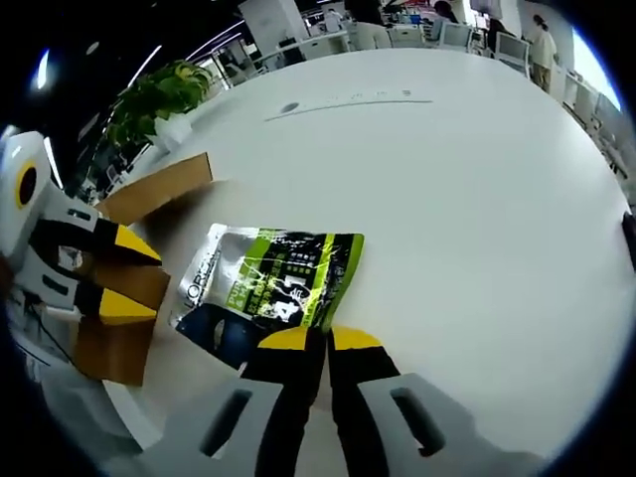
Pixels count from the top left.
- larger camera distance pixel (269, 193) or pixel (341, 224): pixel (269, 193)
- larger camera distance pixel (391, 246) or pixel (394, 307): pixel (391, 246)
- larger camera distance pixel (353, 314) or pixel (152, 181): pixel (152, 181)
